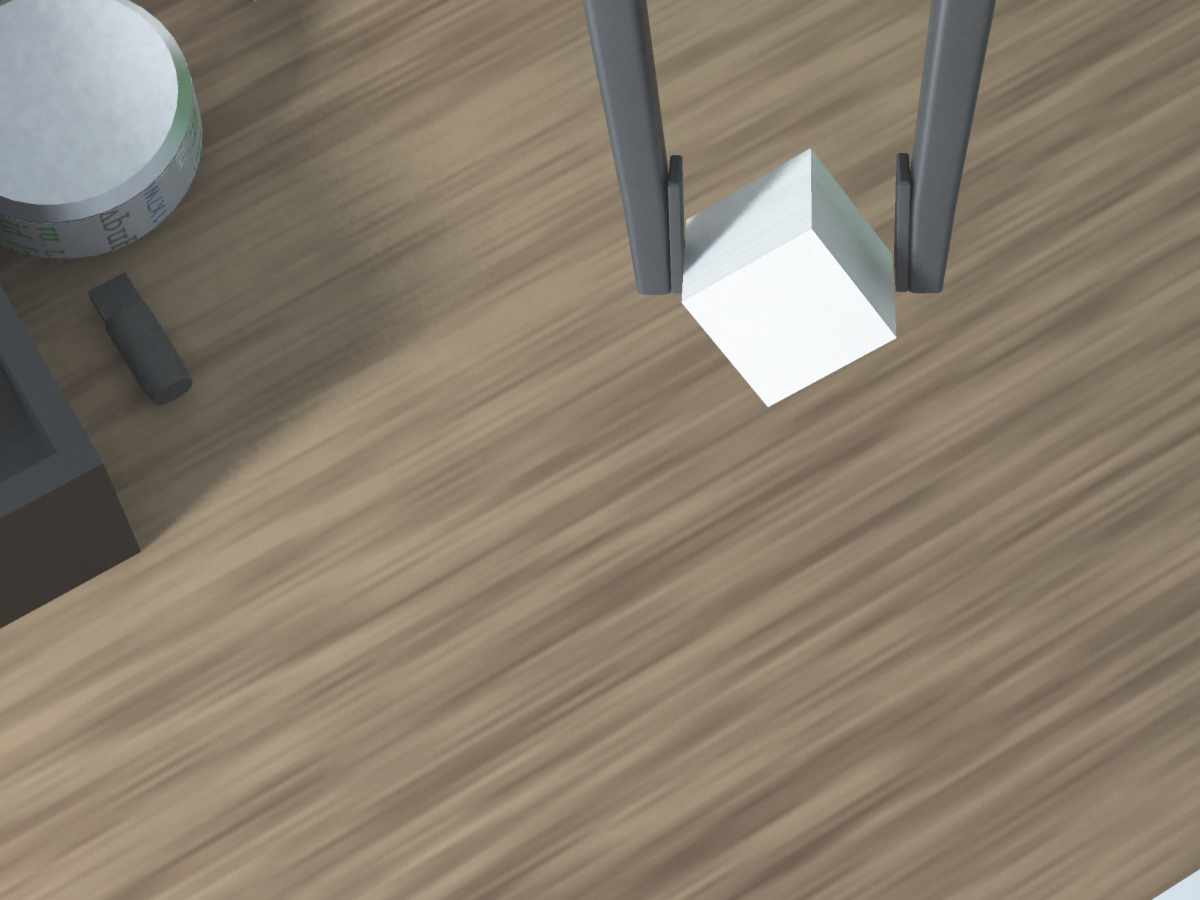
> please estimate depth for the plug at (x=141, y=340)
Use mm. Use a full sentence.
In this image, the depth of the plug at (x=141, y=340) is roughly 857 mm.
> Quick check: how far is the block at (x=789, y=278) from the spot at pixel (x=694, y=520) in mm? Use a full sentence.
The vector from the block at (x=789, y=278) to the spot at pixel (x=694, y=520) has a length of 350 mm.
> please estimate depth for the block at (x=789, y=278)
Use mm. Use a full sentence.
Seen from the camera, the block at (x=789, y=278) lies at a depth of 506 mm.
> what depth is the spot at pixel (x=812, y=215) at
Use mm. Use a full sentence.
The z-distance from the camera to the spot at pixel (x=812, y=215) is 503 mm.
> For this image, determine the depth of the spot at pixel (x=1035, y=22). Use mm. Use a full sentence.
The spot at pixel (x=1035, y=22) has a depth from the camera of 919 mm.
